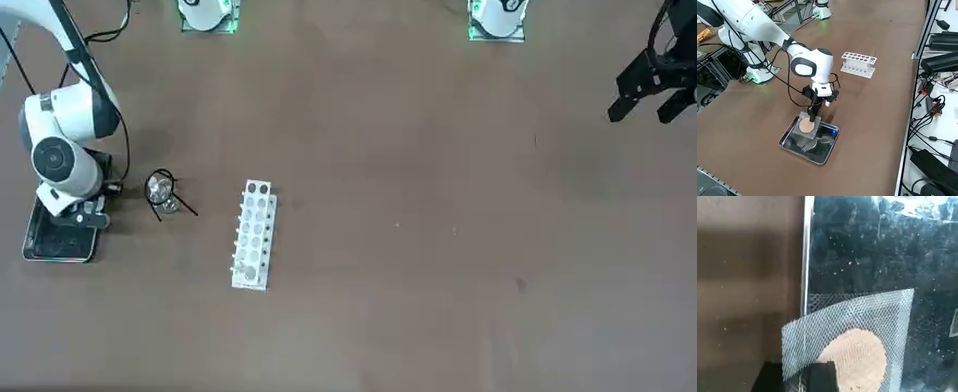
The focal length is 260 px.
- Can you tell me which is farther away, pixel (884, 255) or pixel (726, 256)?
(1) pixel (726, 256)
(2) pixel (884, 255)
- (2) pixel (884, 255)
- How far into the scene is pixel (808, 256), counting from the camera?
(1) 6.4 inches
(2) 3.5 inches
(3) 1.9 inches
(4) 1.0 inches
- (1) 6.4 inches
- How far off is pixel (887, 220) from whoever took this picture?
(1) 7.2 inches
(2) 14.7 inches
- (1) 7.2 inches
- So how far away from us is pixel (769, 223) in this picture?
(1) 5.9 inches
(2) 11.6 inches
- (1) 5.9 inches
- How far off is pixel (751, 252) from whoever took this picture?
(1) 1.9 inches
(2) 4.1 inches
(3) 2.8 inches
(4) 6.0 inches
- (4) 6.0 inches
